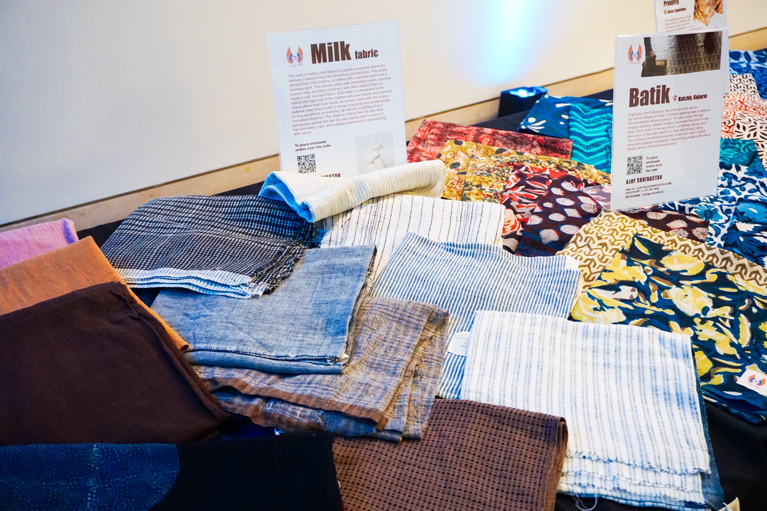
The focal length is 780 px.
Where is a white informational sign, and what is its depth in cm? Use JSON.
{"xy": [666, 116], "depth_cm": 130.7}
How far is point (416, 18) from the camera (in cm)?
179.4
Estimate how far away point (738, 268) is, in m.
1.146
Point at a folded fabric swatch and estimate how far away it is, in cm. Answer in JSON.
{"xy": [363, 383], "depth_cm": 93.7}
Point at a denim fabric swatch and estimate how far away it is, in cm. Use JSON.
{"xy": [276, 317], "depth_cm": 103.0}
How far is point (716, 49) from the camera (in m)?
1.314
